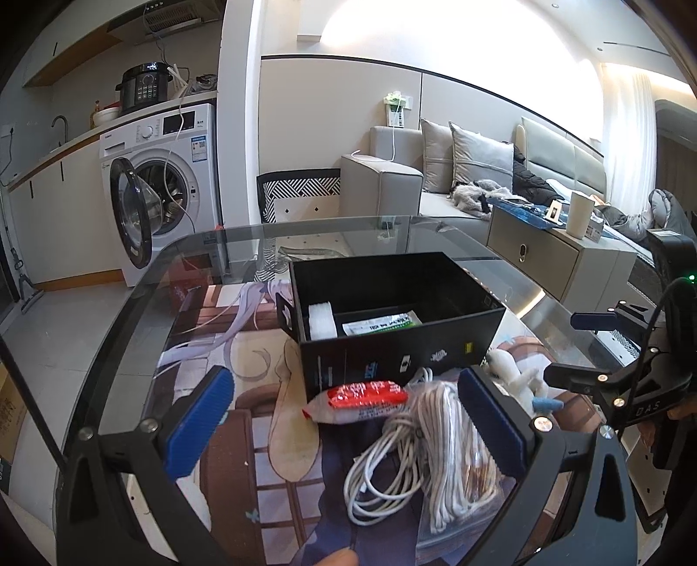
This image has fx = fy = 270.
<question>Please tell me the depth of pixel [401, 443] as seen from the camera. Reply in plain English.</question>
<answer>From the lens, pixel [401, 443] is about 169 mm away.</answer>
<question>closer to camera: pixel [173, 187] or pixel [454, 83]? Reply in plain English.</question>
<answer>Of pixel [454, 83] and pixel [173, 187], the one nearer the lens is pixel [173, 187].</answer>
<question>I'd like to know which is nearer the camera: pixel [387, 214] or pixel [496, 317]. Reply in plain English.</question>
<answer>Between pixel [496, 317] and pixel [387, 214], the nearer to the camera turns out to be pixel [496, 317].</answer>
<question>I'd like the distance from the camera to pixel [482, 264]. Reply in plain English.</question>
<answer>The distance from the camera to pixel [482, 264] is 470 mm.</answer>
<question>Could you work out the distance between pixel [401, 443] and pixel [454, 83]? Reply in plain English.</question>
<answer>From pixel [401, 443] to pixel [454, 83] it is 2112 mm.</answer>
